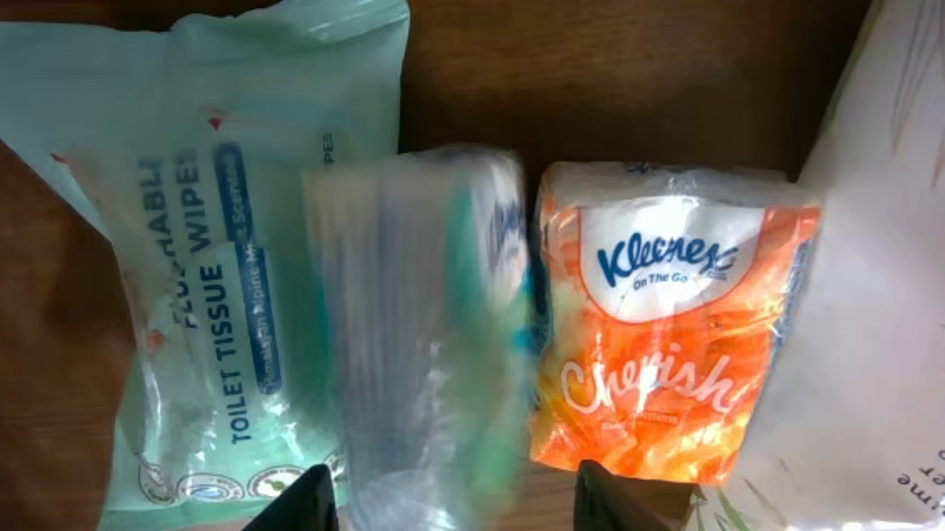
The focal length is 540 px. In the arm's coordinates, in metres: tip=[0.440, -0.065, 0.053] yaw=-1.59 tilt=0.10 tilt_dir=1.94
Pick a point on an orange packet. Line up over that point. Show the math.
Orange packet: pixel (674, 252)
Spot straight below the gripper: (457, 459)
Offset right in the picture: about 0.038 m
Offset up in the picture: about 0.036 m
Picture right, in the arm's axes = (cos(yaw), sin(yaw)) = (cos(-1.59), sin(-1.59)) = (-0.019, -1.000)
Picture up, in the arm's axes = (-sin(yaw), cos(yaw)) = (1.000, -0.019)
Move = offset right * picture right + offset up * picture up = 0.038 * (-0.019, -1.000) + 0.036 * (1.000, -0.019) = (0.035, -0.039) m
Target = tip + move = (0.440, -0.065) + (0.035, -0.039) = (0.475, -0.104) m
Length of the move = sqrt(0.035^2 + (-0.039)^2) = 0.052 m
Lined up before moving (within 0.02 m)? 0.052 >= 0.02, so no
